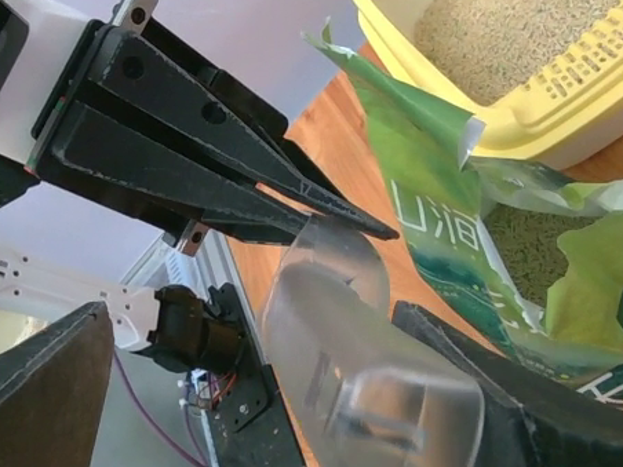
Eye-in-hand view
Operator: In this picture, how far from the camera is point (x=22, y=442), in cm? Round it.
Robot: 9 cm
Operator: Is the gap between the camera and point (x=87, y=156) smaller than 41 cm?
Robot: Yes
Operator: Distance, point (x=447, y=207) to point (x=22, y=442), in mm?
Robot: 312 mm
